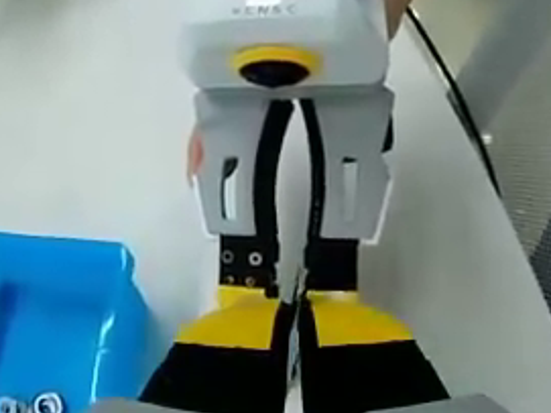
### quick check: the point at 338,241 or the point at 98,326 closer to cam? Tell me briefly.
The point at 338,241, I think.

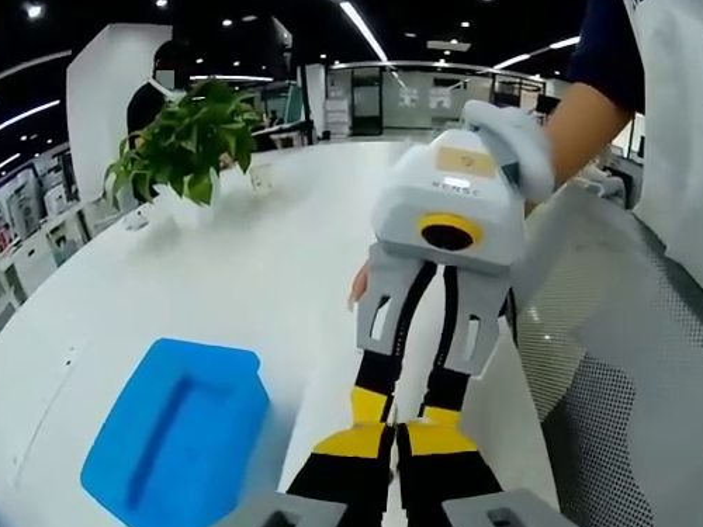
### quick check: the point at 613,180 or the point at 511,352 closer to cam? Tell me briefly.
The point at 511,352, I think.

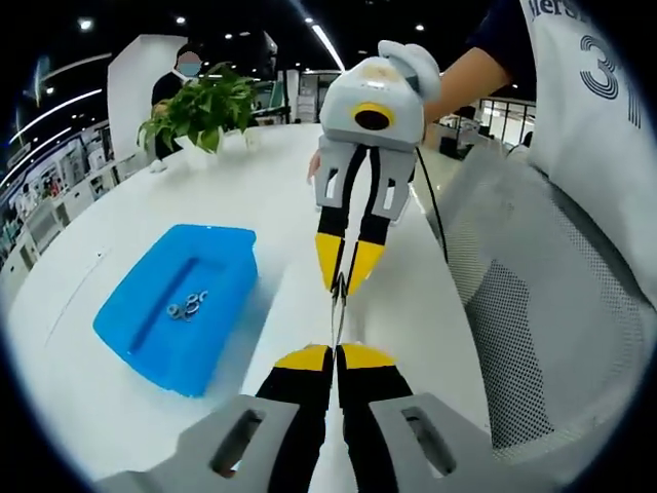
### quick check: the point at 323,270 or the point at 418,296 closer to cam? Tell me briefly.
The point at 323,270, I think.

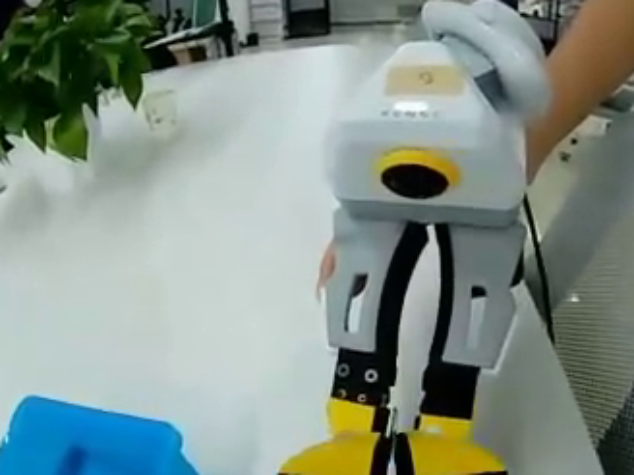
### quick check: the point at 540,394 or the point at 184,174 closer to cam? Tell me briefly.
The point at 540,394, I think.

